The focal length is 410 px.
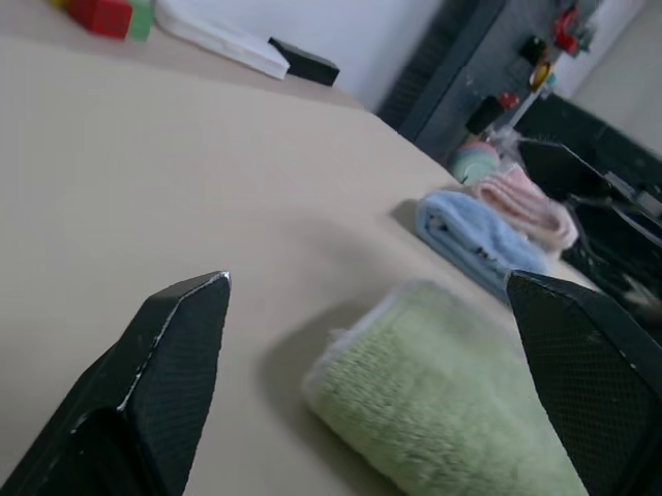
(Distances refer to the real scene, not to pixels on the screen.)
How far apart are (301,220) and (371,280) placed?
73mm

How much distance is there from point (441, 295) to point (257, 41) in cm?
56.9

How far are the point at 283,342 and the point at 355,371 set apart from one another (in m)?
0.05

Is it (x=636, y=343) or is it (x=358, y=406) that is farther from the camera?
(x=358, y=406)

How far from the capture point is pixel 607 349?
0.214ft

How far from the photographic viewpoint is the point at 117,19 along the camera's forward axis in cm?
42.1

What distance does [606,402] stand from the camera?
0.07 meters

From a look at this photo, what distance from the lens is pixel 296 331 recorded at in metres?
0.22

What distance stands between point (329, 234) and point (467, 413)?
0.603 feet

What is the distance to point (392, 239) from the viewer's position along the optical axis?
0.40m

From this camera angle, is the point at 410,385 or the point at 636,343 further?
the point at 410,385

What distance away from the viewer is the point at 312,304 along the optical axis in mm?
245

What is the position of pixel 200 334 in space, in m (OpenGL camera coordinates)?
(-0.026, -0.017, -0.081)

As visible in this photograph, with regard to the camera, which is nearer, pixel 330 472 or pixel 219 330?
pixel 219 330

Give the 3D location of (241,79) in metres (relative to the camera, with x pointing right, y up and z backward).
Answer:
(-0.123, 0.238, -0.565)

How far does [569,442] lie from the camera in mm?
74

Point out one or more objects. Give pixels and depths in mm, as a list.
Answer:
- towel (445, 403): 181 mm

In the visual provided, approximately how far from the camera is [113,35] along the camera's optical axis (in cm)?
42.9
